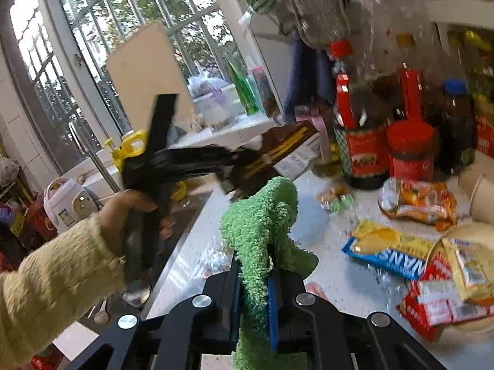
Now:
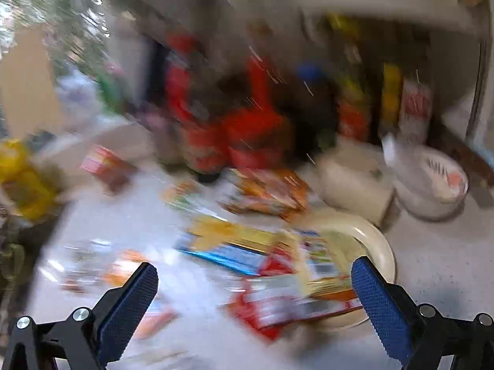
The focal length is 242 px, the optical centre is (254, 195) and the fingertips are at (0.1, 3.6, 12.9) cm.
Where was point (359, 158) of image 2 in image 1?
out of view
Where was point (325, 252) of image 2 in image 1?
[475, 261]
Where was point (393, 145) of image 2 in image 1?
out of view
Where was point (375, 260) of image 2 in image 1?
out of view
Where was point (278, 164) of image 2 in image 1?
[430, 174]
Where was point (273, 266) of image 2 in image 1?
[432, 272]
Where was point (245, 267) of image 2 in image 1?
[407, 271]
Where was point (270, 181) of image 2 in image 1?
[425, 190]
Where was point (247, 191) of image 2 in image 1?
[406, 199]
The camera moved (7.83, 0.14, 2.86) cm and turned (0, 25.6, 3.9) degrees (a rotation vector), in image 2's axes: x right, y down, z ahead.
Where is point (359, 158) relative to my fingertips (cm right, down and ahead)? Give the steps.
Same point in image 1: out of view, so can't triangulate
Depth by eye ≈ 27.2 cm
Right of the camera ≈ 12.8 cm
Down from the camera ≈ -4.5 cm
Offset = (right, down, depth) - fingertips = (12.8, -4.5, 27.2) - (0.1, 3.6, 12.9) = (12.7, -8.1, 14.3) cm
If I closed now, would that point be between the fingertips? no
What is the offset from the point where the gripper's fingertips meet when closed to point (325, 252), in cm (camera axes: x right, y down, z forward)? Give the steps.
Same point in image 1: (475, 261)
Lens distortion: too large to triangulate
Depth by eye ≈ 23.2 cm
Right of the camera ≈ 7.1 cm
Down from the camera ≈ 5.7 cm
Offset = (right, down, depth) - fingertips = (7.1, 5.7, 23.2) - (0.1, 3.6, 12.9) = (7.0, 2.1, 10.3) cm
If I closed now, would that point be between the fingertips? no
